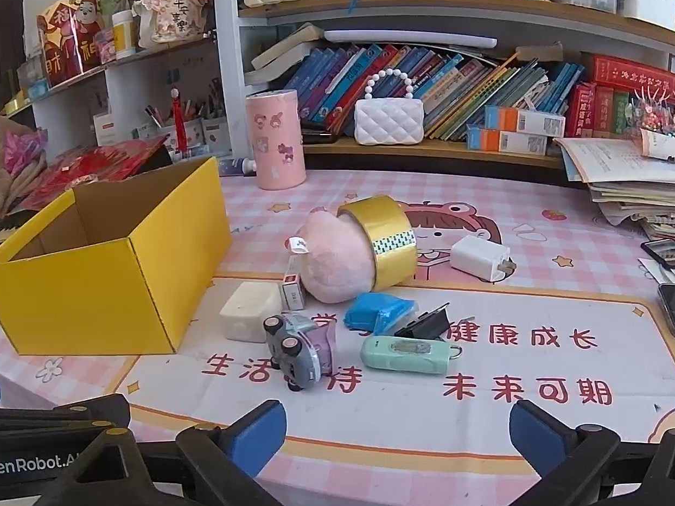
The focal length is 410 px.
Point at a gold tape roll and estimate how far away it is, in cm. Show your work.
Position in the image: (388, 242)
Edge pixels: (366, 198), (401, 282)
Apparent size = √((401 - 366)² + (282 - 198)²) = 91 px
Physical size ≈ 8.5 cm
Depth = focal length × physical size / apparent size = 410 × 8.5 / 91 = 38.3 cm
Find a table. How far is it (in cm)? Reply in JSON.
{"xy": [554, 247], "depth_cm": 47.3}
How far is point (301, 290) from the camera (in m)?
0.370
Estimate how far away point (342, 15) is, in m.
0.630
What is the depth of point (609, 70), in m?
0.602
